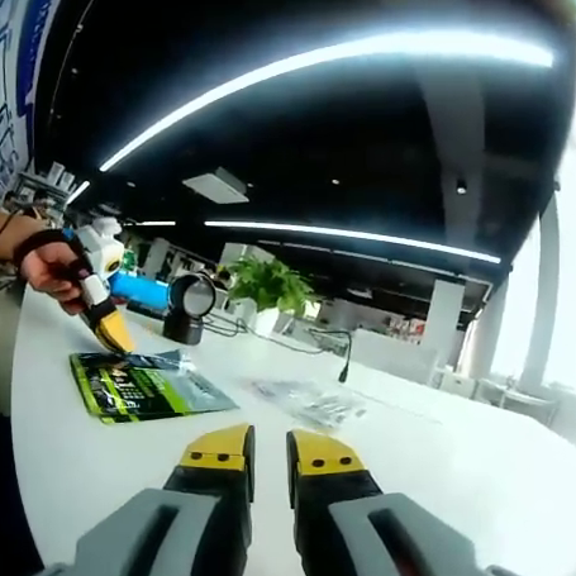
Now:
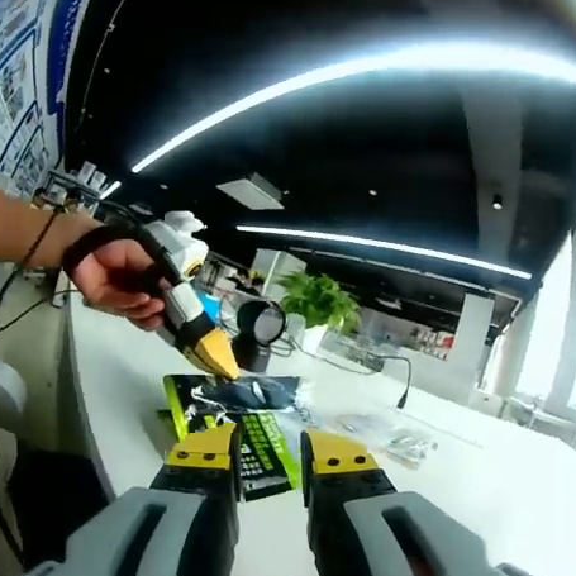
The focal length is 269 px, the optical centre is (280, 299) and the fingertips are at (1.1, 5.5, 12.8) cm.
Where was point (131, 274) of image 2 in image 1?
[60, 267]
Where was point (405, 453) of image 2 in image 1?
[320, 417]
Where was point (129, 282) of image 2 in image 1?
[59, 273]
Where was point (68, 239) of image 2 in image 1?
[18, 239]
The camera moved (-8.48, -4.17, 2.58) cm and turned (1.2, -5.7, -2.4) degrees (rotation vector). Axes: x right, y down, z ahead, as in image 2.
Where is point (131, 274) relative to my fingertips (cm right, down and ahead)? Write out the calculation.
Match in image 1: (60, 267)
Lens distortion: too large to triangulate
Depth ≈ 23.4 cm
Right of the camera ≈ -14.7 cm
Down from the camera ≈ -2.5 cm
Offset = (right, down, depth) - fingertips = (-14.7, -2.5, 23.4) - (1.1, 5.5, 12.8) = (-15.8, -8.0, 10.6) cm
Would the fingertips close on that exact spot? no
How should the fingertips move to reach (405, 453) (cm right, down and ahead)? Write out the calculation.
Match in image 1: (320, 417)
Lens distortion: too large to triangulate
Depth ≈ 27.5 cm
Right of the camera ≈ 16.0 cm
Down from the camera ≈ 19.8 cm
Offset = (right, down, depth) - fingertips = (16.0, 19.8, 27.5) - (1.1, 5.5, 12.8) = (14.9, 14.3, 14.7) cm
Would the fingertips close on that exact spot? no
